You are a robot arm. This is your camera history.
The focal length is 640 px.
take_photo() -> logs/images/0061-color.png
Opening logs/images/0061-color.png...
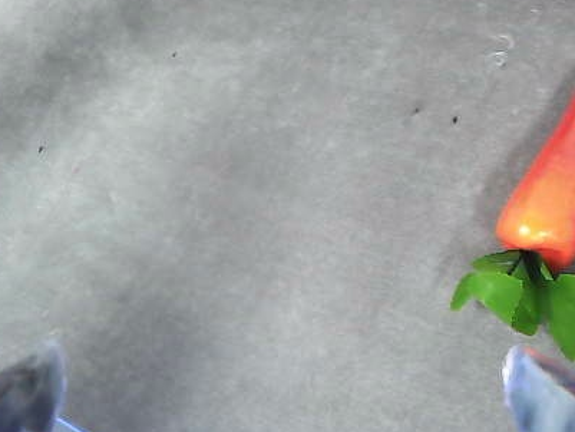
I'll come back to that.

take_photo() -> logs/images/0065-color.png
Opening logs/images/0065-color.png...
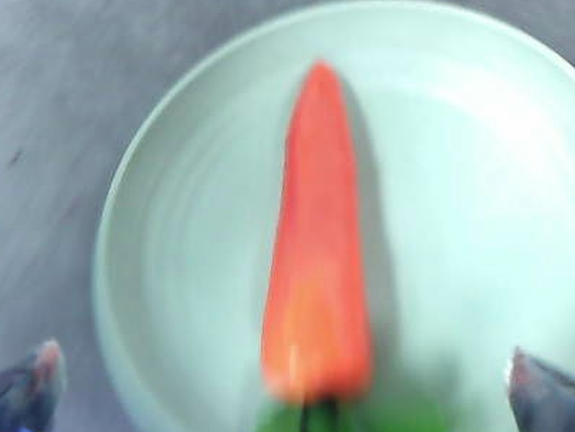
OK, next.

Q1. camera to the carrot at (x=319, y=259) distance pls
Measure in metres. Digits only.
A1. 0.219

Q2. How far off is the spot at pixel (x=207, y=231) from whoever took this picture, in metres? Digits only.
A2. 0.271

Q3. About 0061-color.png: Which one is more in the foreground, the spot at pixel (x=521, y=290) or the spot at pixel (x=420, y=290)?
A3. spot at pixel (x=521, y=290)

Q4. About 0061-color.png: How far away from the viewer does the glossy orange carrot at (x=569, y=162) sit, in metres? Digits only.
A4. 0.316

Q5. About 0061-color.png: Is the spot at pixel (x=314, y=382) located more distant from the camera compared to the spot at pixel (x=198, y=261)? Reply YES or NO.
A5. NO

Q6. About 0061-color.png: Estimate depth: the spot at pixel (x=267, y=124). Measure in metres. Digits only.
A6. 0.422

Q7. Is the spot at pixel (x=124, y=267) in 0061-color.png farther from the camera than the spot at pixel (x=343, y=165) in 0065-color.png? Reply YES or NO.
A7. YES

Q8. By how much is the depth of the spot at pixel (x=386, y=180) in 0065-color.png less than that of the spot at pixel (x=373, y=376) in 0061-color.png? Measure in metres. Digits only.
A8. 0.073

